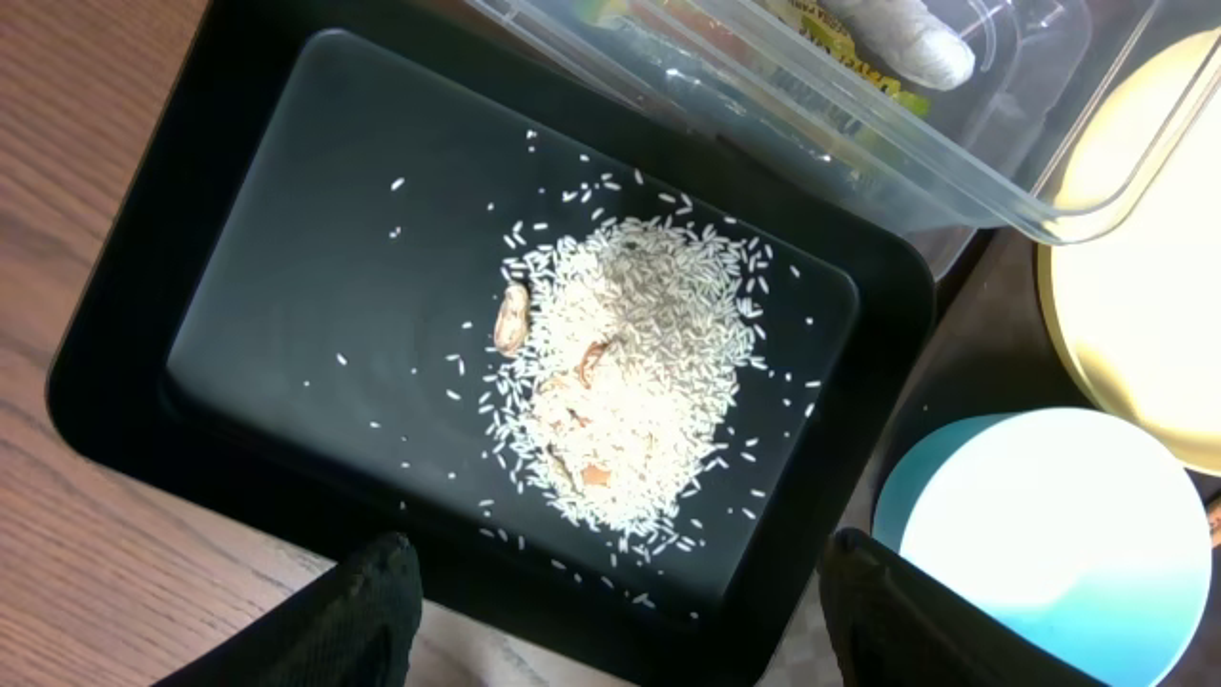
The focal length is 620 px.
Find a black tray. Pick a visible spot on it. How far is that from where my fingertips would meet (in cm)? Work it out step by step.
Where the fingertips would meet: at (609, 564), depth ≈ 9.5 cm
Black tray: at (205, 418), depth ≈ 24.7 cm
Forward = object depth − fingertip depth = 24.7 − 9.5 = 15.2 cm
Right of the fingertips ≈ -16.4 cm
Down from the fingertips ≈ -0.4 cm
Straight-line distance = √(forward² + right² + down²) = √(15.2² + (-16.4)² + (-0.4)²) = 22.4 cm
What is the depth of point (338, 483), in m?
0.251
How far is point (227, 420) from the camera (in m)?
0.247
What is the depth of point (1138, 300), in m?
0.264
